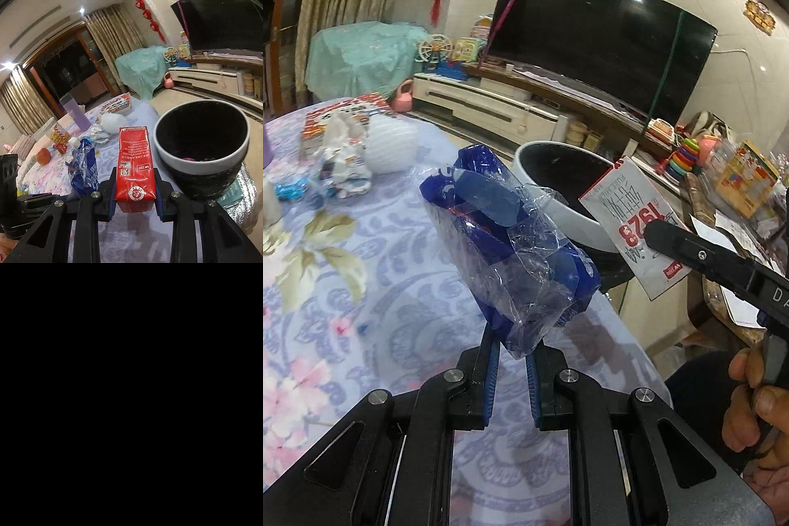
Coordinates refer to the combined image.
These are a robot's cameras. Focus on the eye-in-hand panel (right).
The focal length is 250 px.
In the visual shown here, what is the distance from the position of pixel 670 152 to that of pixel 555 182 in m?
0.920

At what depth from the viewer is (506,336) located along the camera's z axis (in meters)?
0.099

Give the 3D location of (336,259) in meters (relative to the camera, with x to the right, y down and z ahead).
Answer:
(-0.156, -0.003, 0.164)

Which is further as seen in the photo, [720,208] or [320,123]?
[720,208]

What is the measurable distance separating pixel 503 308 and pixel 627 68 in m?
1.352

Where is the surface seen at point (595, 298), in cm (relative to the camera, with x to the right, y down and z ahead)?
(6.1, 3.1, 21.2)

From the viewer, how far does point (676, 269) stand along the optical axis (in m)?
0.132

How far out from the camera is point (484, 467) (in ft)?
0.373

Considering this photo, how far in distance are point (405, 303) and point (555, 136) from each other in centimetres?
123.1

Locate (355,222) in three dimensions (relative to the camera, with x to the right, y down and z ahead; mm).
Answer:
(-156, -38, 190)

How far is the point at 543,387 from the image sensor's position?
74 millimetres

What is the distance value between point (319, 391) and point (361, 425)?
0.368ft

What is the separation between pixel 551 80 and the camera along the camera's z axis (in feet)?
3.488

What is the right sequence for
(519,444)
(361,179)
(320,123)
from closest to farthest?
1. (519,444)
2. (361,179)
3. (320,123)

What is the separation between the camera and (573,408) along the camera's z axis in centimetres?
6.5

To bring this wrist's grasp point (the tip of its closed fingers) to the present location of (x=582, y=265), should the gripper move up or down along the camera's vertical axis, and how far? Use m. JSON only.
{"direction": "up", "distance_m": 0.036}

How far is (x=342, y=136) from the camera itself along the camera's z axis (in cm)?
20.9

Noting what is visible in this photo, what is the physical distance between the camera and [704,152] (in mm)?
813

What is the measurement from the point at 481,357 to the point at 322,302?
14.6cm

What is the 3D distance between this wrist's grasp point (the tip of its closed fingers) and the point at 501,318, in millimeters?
34

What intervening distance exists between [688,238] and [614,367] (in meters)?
0.115

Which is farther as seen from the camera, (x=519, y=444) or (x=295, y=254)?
(x=295, y=254)

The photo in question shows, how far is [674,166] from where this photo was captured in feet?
3.068

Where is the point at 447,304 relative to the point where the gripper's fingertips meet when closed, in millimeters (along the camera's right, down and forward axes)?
(-48, -6, 45)

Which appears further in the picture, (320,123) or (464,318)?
(320,123)

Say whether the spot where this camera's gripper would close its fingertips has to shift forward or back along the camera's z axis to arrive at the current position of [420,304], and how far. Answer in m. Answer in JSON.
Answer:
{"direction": "forward", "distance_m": 0.039}

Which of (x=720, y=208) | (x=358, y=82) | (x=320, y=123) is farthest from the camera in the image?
(x=358, y=82)
